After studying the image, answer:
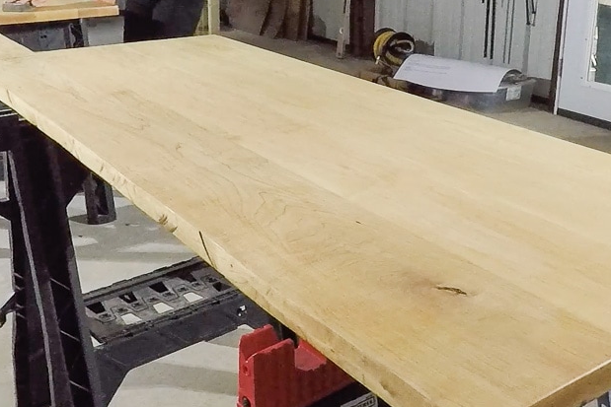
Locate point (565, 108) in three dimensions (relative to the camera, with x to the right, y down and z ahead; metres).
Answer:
(1.65, -0.60, 4.73)

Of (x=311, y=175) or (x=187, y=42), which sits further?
(x=187, y=42)

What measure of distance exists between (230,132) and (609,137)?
3622mm

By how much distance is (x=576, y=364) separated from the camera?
2.04 ft

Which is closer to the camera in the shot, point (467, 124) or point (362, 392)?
point (362, 392)

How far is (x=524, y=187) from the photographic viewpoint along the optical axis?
1.00m

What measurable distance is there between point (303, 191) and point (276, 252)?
0.18 m

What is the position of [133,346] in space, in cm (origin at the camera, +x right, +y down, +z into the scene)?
(-39, 32, 170)

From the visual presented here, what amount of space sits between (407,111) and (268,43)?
5.97 metres

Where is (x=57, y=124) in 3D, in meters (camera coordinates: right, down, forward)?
(-0.41, -0.13, 1.26)

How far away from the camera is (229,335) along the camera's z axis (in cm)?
236

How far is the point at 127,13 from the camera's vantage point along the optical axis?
3.05 m

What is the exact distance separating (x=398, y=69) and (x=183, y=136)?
13.6ft

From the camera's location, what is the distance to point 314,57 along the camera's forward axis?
654 centimetres

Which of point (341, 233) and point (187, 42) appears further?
point (187, 42)

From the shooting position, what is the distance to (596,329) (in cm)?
67

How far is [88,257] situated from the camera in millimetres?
2865

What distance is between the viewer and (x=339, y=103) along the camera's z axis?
142 centimetres

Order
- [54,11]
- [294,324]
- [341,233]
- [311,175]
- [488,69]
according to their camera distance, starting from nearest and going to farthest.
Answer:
[294,324], [341,233], [311,175], [54,11], [488,69]

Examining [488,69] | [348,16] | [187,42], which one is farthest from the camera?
[348,16]

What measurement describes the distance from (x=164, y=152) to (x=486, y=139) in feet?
1.66

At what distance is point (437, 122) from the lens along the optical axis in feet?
4.25

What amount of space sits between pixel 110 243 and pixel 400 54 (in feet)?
10.5
